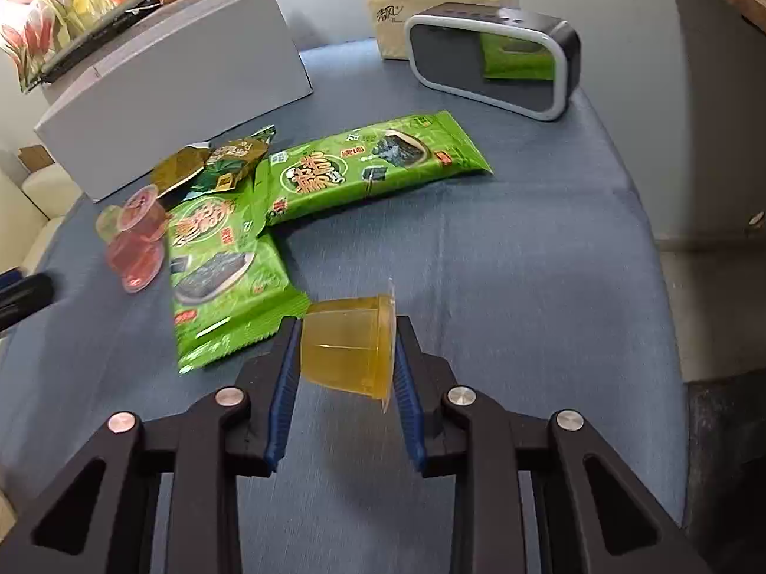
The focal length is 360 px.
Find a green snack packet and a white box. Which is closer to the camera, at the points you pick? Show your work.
Green snack packet: pixel (412, 150), depth ≈ 21.9 cm
White box: pixel (222, 62), depth ≈ 29.7 cm
Compare the depths: 21.9 < 29.7
Answer: green snack packet
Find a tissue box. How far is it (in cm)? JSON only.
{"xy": [392, 4], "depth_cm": 29.2}
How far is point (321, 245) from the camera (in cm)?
21.3
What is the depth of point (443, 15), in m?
0.230
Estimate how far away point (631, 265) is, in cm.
14.4
